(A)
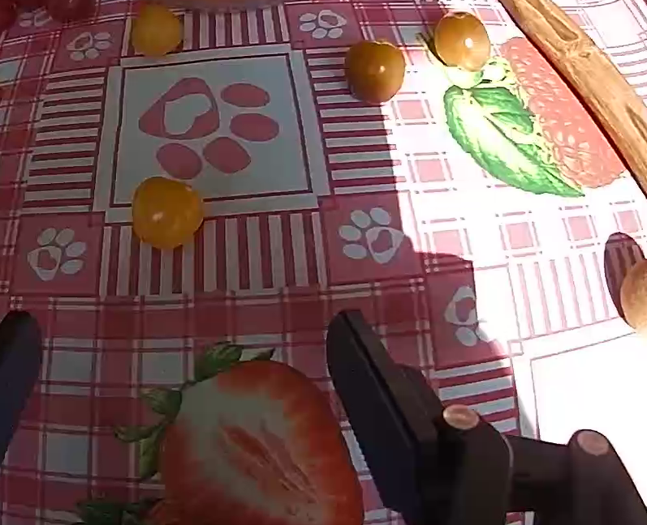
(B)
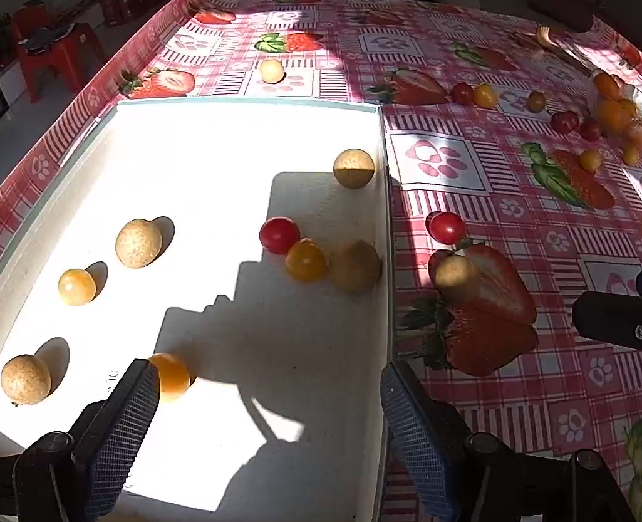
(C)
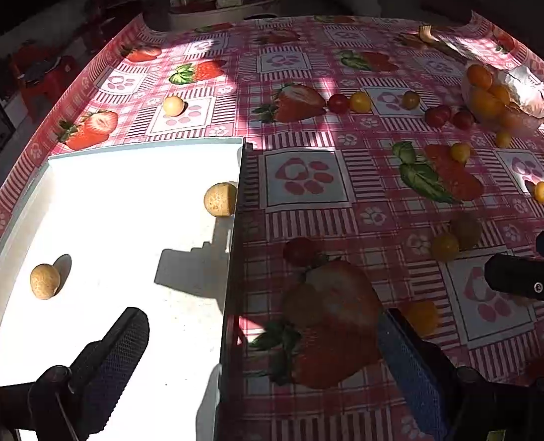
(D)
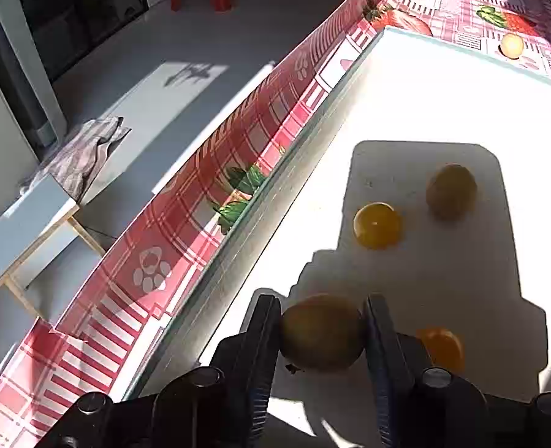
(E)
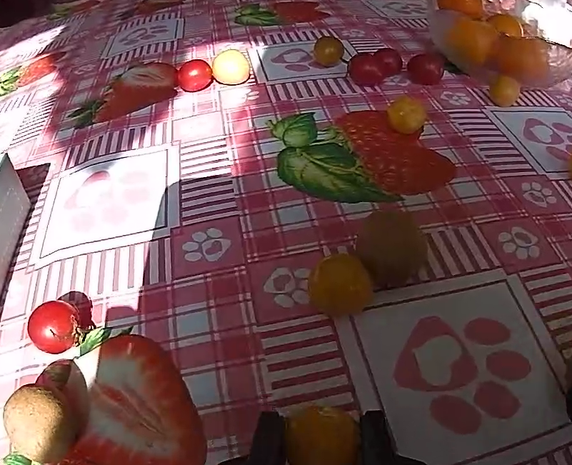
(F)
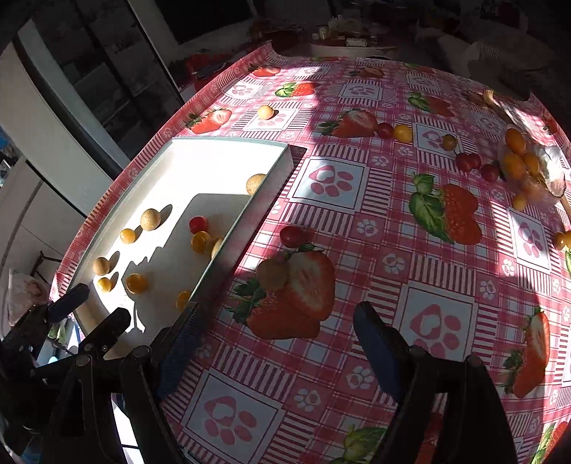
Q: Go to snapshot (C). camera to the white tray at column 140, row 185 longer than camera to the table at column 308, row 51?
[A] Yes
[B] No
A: [B]
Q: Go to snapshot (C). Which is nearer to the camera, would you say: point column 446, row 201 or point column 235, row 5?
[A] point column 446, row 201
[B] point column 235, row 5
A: [A]
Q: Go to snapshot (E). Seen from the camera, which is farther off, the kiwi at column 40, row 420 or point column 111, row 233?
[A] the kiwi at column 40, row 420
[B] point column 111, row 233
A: [B]
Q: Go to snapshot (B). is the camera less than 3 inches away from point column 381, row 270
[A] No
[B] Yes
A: [A]
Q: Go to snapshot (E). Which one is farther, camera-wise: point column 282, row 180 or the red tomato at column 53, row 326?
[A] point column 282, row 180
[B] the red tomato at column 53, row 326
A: [A]
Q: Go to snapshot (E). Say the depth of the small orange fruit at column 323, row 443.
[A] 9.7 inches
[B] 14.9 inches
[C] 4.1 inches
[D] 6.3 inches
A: [C]
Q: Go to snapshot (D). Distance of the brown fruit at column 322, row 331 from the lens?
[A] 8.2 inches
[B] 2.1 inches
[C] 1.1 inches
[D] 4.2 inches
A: [D]
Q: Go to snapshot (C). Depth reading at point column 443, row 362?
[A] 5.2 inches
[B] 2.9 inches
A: [B]
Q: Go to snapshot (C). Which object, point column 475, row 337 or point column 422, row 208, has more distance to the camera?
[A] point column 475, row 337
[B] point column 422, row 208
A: [B]
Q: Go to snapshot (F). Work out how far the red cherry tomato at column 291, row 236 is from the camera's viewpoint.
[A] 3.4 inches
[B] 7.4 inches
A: [B]
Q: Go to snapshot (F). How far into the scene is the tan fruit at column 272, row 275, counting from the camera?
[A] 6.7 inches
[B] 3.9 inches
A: [A]
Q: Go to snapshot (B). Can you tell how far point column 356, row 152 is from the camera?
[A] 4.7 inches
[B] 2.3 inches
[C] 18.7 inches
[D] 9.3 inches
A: [D]
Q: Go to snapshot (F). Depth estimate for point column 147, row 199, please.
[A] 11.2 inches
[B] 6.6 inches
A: [A]
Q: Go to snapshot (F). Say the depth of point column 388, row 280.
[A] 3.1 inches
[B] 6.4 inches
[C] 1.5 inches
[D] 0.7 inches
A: [B]
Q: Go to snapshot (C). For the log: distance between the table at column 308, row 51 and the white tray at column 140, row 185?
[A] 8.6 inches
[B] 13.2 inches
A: [B]
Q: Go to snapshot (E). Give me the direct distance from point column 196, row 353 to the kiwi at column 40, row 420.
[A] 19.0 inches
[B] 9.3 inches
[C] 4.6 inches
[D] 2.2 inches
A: [D]
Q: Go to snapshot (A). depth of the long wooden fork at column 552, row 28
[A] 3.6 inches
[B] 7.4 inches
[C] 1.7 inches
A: [B]
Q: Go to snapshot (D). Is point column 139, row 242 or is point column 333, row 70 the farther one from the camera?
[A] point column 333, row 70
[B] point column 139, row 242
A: [A]
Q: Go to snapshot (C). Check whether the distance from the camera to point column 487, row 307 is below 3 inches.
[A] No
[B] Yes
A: [A]
